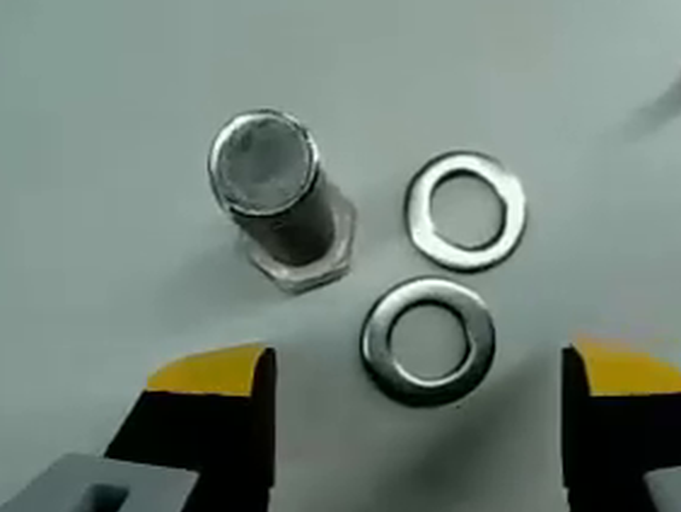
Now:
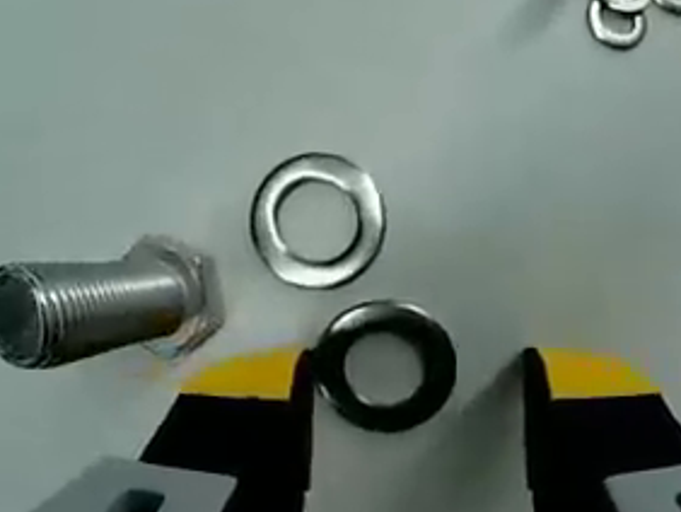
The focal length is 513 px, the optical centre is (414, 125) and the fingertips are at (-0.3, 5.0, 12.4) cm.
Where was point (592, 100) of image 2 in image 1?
out of view
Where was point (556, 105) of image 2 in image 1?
[667, 185]
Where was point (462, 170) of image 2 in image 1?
[590, 211]
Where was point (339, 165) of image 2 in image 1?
[500, 171]
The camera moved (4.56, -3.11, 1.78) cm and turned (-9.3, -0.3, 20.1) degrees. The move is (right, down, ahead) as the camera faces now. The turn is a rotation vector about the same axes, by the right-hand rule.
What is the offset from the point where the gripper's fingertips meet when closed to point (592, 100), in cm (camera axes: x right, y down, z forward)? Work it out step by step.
Match in image 1: out of view, so can't triangulate
Estimated depth ≈ 14.3 cm
Right of the camera ≈ 5.2 cm
Down from the camera ≈ -0.7 cm
From the fingertips = (right, down, depth) − fingertips = (5.2, -0.7, 14.3) − (-0.3, 5.0, 12.4) = (5.5, -5.7, 1.9) cm
Is that point where the fingertips would close? no
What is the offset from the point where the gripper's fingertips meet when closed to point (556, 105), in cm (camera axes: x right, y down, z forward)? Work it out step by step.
Match in image 1: (667, 185)
Lens distortion: too large to triangulate
Estimated depth ≈ 14.2 cm
Right of the camera ≈ 4.1 cm
Down from the camera ≈ -0.6 cm
From the fingertips = (right, down, depth) − fingertips = (4.1, -0.6, 14.2) − (-0.3, 5.0, 12.4) = (4.4, -5.6, 1.8) cm
Is that point where the fingertips would close? no
